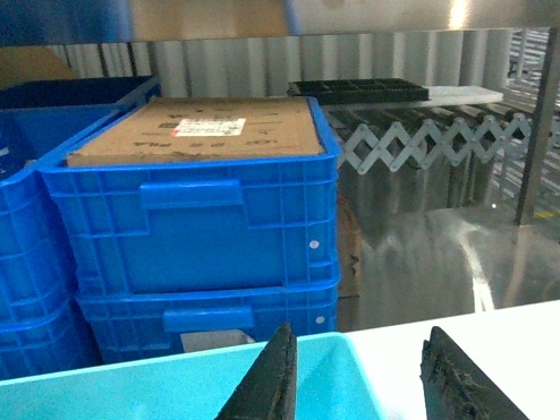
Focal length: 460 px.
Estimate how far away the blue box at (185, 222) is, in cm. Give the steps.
True span ≈ 29.6 cm
Opposite edges: (74, 250), (335, 185)
Span in the image = √((335 − 74)² + (250 − 185)²) = 269 px
Depth = focal length × true span / span in the image = 460 × 29.6 / 269 = 50.6 cm
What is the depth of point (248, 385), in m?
0.08
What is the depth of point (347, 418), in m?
0.38
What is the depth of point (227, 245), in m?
0.52
